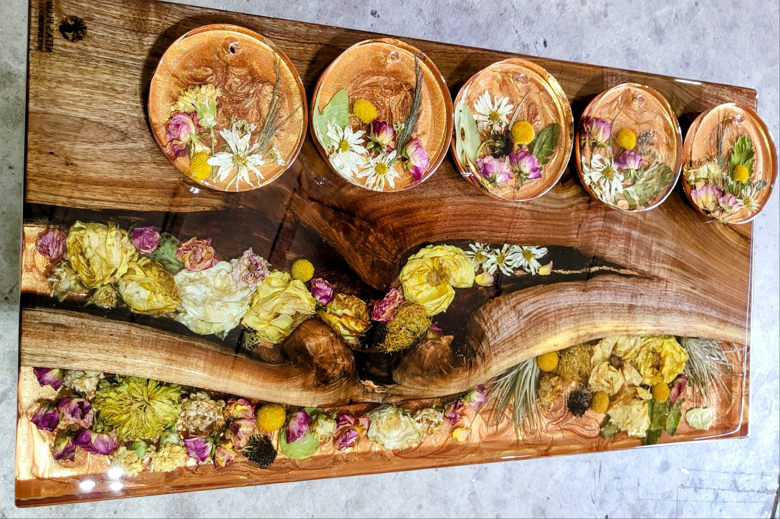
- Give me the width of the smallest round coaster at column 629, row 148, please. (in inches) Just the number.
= 3.8
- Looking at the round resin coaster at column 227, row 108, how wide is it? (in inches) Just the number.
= 3.9
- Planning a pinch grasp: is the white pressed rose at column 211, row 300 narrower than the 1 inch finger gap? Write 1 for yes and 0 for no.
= 0
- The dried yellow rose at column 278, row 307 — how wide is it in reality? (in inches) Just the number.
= 1.8
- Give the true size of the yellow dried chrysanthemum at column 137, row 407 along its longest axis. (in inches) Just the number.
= 2.2
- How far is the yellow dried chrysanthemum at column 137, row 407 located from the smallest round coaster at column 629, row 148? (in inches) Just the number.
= 15.5
